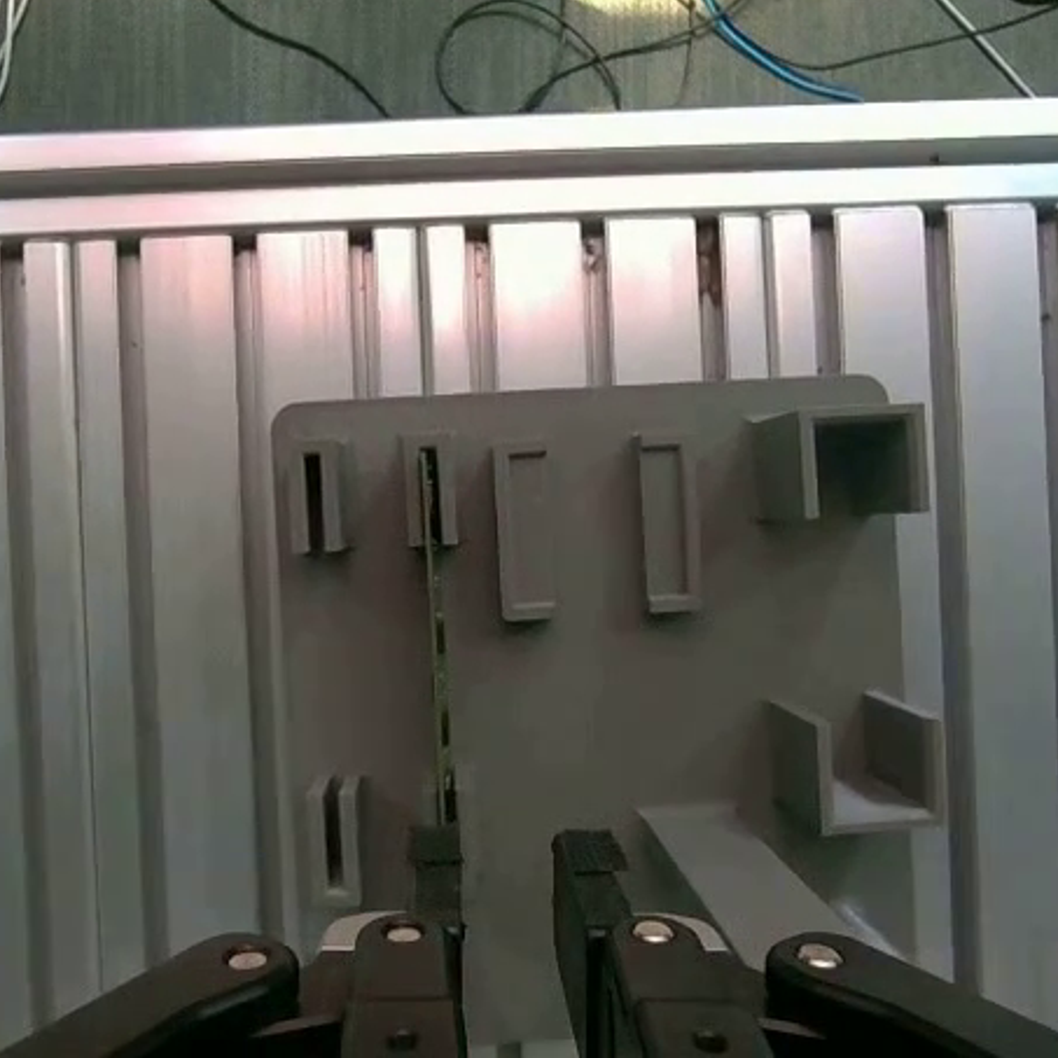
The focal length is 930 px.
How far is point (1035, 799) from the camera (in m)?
0.315
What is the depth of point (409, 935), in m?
0.121
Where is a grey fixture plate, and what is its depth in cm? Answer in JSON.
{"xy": [617, 701], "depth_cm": 30.8}
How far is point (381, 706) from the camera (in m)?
0.307
